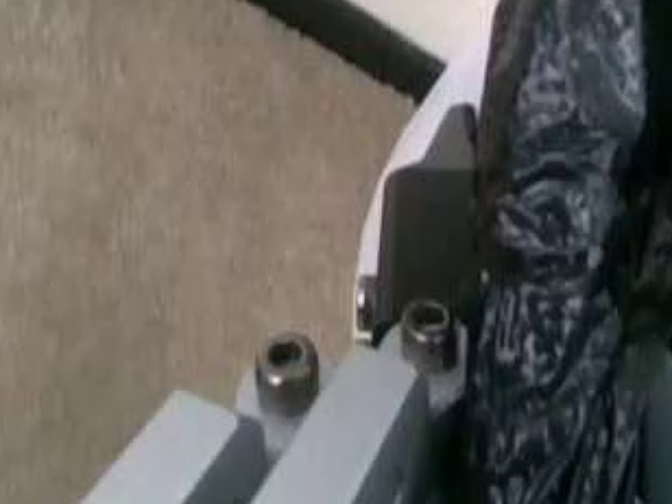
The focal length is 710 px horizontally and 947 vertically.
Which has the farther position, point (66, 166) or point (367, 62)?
point (367, 62)

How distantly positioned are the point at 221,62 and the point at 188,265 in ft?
0.433

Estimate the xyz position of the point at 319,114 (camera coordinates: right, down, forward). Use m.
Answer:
(-0.013, -0.091, 0.623)

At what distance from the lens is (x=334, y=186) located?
61.4 centimetres

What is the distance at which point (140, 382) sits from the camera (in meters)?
0.513

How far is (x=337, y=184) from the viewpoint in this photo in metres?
0.615

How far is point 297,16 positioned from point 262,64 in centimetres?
4.5

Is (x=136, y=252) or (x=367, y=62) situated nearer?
(x=136, y=252)

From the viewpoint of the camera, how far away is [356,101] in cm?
64.3

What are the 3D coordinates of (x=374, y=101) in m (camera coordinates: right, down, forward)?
(0.037, -0.105, 0.653)

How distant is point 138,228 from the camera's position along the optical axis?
0.533m

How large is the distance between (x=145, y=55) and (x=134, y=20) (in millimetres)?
23

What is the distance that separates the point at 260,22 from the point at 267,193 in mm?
116

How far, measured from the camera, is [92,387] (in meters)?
0.500

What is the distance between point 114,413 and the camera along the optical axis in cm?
50.3

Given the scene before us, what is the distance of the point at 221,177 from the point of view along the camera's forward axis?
0.569 m

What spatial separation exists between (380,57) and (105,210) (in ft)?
0.848

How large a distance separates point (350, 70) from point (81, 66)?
22.9 cm

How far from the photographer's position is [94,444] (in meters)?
0.494

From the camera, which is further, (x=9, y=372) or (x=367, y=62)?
(x=367, y=62)

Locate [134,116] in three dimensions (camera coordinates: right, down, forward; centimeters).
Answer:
(-14.9, -7.7, 54.7)
